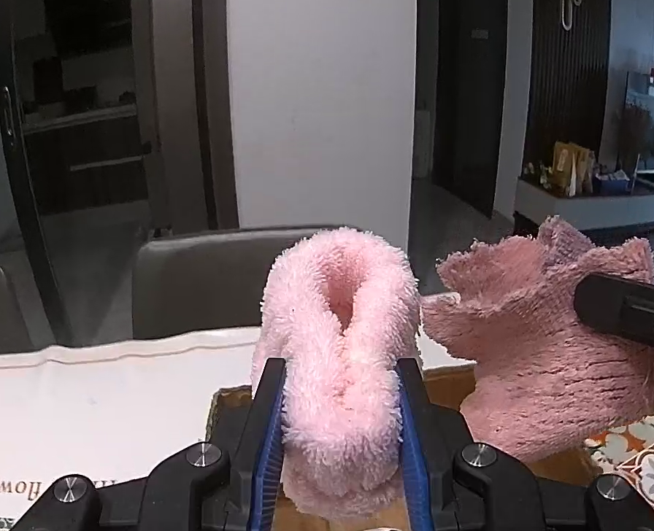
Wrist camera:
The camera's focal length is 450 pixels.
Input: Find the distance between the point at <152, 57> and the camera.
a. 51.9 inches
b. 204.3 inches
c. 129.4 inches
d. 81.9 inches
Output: a
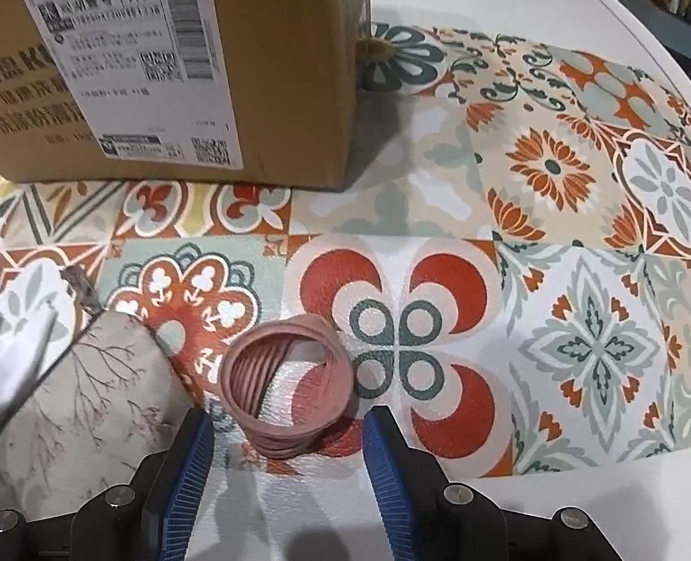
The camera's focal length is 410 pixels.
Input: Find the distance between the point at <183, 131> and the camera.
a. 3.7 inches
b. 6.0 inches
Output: b
